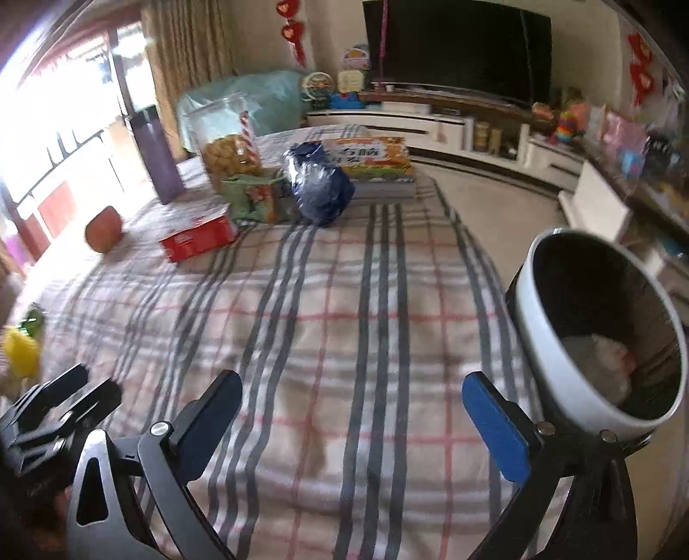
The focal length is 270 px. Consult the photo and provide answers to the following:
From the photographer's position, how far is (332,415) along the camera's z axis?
0.135 m

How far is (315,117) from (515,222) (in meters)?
1.512

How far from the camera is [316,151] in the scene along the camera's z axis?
220 mm

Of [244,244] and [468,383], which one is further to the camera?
[244,244]

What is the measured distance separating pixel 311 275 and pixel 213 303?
85mm

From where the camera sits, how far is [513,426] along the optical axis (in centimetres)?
6.2

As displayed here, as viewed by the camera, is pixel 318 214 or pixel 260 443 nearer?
pixel 260 443

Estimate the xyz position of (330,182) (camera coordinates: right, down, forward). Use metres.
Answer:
(-0.016, -0.095, 0.208)

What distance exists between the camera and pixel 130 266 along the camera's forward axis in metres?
0.262

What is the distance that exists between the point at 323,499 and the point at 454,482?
0.212ft

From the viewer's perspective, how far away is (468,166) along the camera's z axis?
136.9cm

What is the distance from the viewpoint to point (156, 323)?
0.192 meters

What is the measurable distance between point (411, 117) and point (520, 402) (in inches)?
66.59

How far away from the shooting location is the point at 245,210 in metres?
0.271

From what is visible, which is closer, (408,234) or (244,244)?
(408,234)

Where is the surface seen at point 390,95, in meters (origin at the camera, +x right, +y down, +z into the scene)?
(0.258, -1.252, 1.306)

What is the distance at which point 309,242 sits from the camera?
8.78 inches

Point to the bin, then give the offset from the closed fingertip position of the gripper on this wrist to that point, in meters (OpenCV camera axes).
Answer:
(534, 310), offset (0.114, -0.027, 0.007)
